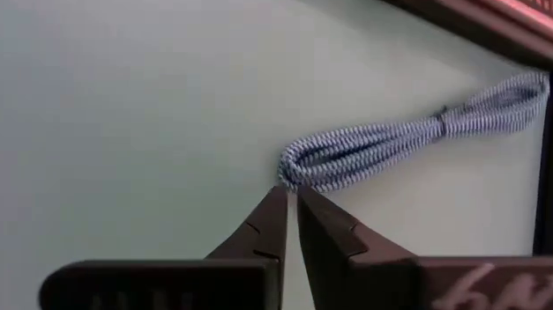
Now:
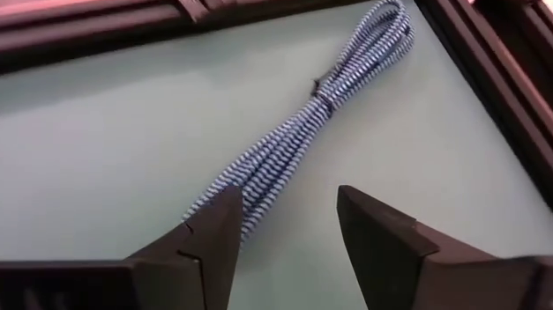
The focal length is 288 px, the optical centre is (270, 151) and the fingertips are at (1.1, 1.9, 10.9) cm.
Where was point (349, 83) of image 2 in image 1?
[469, 125]
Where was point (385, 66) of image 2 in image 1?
[502, 132]
